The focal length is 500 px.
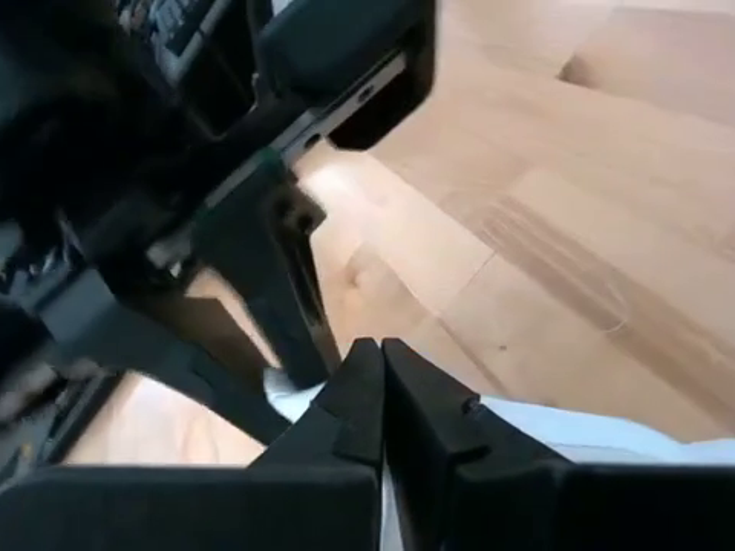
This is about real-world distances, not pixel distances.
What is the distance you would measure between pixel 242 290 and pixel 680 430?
153 millimetres

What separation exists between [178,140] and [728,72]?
0.735 feet

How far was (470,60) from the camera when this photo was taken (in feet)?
1.152

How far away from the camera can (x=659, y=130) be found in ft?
0.740

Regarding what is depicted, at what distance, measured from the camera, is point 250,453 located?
33.4cm

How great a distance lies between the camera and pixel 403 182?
343mm

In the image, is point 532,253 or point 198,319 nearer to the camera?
point 198,319

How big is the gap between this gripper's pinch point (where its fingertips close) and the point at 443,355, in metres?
0.151

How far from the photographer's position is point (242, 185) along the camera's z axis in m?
0.125

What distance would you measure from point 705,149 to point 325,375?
0.596 ft

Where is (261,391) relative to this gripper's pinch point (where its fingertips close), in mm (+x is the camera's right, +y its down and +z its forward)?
(-36, 14, 36)

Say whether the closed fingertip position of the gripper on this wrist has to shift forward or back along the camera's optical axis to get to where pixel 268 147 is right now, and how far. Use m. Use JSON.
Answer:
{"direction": "forward", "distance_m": 0.029}

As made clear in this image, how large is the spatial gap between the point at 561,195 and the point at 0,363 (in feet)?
0.782

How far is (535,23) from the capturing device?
320 millimetres

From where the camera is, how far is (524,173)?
270mm

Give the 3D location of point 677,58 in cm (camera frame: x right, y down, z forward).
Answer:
(14.2, -10.0, 23.5)

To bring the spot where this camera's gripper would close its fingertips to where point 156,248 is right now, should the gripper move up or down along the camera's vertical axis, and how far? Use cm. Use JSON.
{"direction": "up", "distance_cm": 2.8}

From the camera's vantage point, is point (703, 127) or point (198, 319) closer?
point (198, 319)

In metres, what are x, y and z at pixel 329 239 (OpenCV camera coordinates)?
(-0.029, -0.027, 0.380)

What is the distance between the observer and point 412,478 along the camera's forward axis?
3.24 inches

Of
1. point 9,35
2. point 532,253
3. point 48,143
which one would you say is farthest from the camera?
point 532,253

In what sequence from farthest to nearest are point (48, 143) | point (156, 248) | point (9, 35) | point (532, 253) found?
point (532, 253)
point (156, 248)
point (48, 143)
point (9, 35)

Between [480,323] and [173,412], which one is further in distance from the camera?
[173,412]

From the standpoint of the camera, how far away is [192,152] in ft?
0.445

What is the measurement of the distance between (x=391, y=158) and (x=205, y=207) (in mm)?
246

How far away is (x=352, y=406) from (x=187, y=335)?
0.275 ft

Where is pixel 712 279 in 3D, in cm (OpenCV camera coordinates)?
(12.5, 0.1, 18.5)
